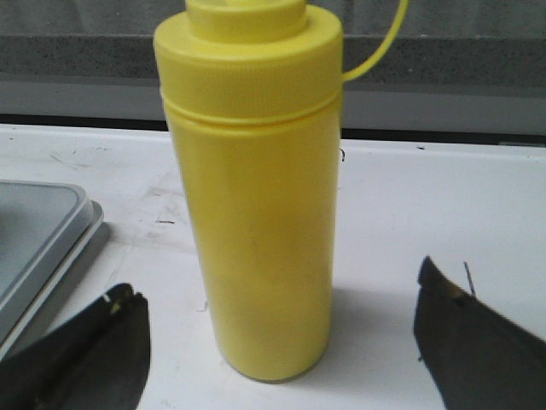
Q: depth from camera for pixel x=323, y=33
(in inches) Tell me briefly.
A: Along the camera's viewing axis, pixel x=323, y=33 is 4.9 in out.
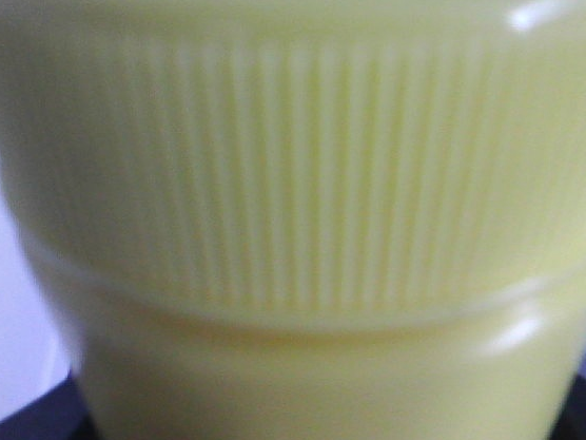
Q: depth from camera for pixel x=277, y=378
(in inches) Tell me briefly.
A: Along the camera's viewing axis, pixel x=277, y=378 is 2.5 in out.
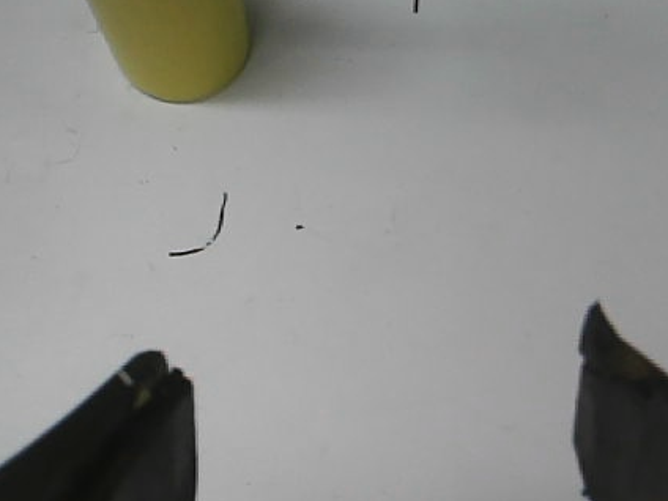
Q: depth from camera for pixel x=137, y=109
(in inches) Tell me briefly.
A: Along the camera's viewing axis, pixel x=137, y=109 is 14.1 in out.
